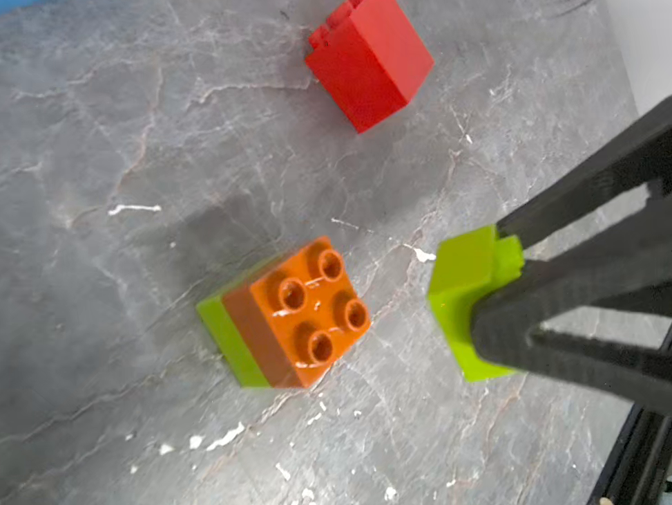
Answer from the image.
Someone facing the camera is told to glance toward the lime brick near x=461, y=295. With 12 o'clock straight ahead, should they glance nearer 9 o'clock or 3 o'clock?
9 o'clock
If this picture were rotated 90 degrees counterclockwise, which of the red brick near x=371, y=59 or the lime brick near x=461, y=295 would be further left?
the red brick
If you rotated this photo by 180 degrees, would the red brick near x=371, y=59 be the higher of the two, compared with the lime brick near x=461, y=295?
no
